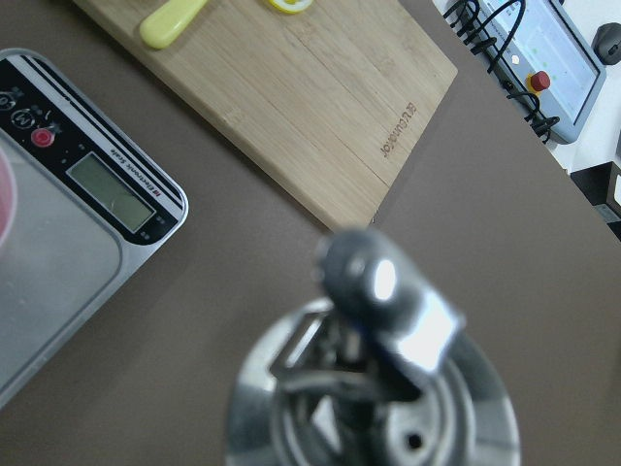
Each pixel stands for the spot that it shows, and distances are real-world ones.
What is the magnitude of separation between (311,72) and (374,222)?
14.3 cm

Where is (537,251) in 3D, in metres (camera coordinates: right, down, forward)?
(0.262, 0.024, 0.521)

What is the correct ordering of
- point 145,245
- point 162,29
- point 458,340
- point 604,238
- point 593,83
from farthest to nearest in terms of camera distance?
point 593,83 > point 604,238 > point 162,29 > point 145,245 > point 458,340

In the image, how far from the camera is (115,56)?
322 mm

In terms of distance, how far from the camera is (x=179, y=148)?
334 mm

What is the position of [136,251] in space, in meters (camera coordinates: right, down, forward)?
(-0.112, 0.013, 0.286)

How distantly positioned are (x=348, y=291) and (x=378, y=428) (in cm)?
6.0

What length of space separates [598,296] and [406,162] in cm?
33.2

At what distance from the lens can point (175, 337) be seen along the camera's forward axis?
1.017 feet

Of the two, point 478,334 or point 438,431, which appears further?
point 478,334

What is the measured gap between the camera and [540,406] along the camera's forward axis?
481 mm

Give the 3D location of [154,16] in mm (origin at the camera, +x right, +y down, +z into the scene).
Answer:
(-110, -151, 315)

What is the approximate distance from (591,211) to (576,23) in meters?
0.47

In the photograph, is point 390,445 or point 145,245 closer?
point 390,445

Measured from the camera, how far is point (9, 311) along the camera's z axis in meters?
0.23

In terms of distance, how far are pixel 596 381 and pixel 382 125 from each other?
0.41 m

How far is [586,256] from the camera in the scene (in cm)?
56.8

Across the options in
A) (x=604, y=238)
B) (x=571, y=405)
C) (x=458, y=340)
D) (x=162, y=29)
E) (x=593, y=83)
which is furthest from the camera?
(x=593, y=83)

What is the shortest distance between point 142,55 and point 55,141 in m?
0.09

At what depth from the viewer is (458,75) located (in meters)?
0.50

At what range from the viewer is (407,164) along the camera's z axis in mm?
443

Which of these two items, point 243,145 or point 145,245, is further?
point 243,145

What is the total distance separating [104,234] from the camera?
26.6cm
